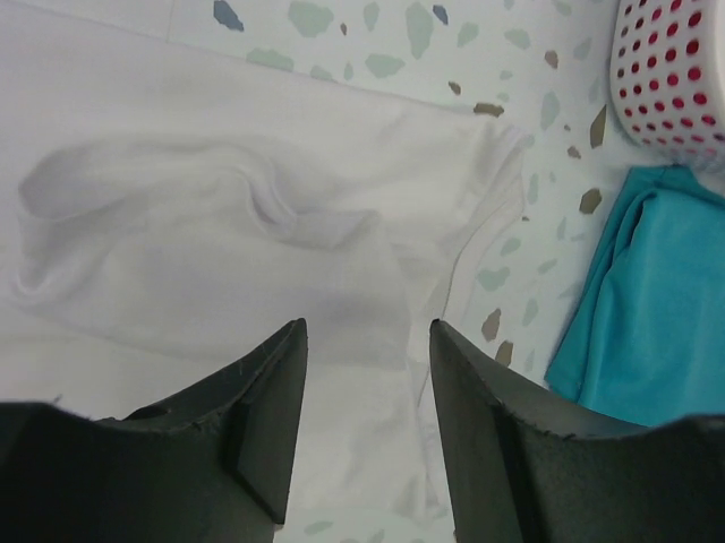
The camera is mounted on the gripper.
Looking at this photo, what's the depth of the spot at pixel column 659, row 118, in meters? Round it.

roughly 0.24 m

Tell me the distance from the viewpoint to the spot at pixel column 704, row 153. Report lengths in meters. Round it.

roughly 0.24 m

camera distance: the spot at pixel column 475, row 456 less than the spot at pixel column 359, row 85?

yes

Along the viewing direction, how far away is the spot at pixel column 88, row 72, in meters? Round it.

roughly 0.19 m

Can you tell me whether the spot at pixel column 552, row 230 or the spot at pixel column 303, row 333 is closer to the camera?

the spot at pixel column 303, row 333

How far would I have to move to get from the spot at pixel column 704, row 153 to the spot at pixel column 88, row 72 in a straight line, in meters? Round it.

roughly 0.31 m

